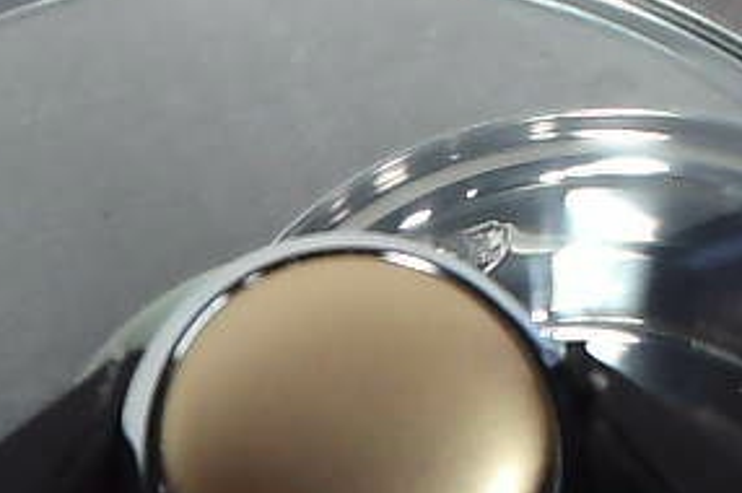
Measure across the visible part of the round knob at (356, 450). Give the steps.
True span: about 3.5 cm
Opposite edges: (159, 450), (559, 450)
Apparent span = 559 - 159 = 400 px
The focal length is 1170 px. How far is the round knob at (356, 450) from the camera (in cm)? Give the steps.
Depth = focal length * true span / apparent span = 1170 * 3.5 / 400 = 10.2 cm
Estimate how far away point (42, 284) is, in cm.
16.9
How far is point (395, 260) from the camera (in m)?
0.114
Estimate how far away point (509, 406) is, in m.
0.106
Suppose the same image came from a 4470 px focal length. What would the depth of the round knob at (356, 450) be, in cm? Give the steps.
Depth = focal length * true span / apparent span = 4470 * 3.5 / 400 = 39.1 cm
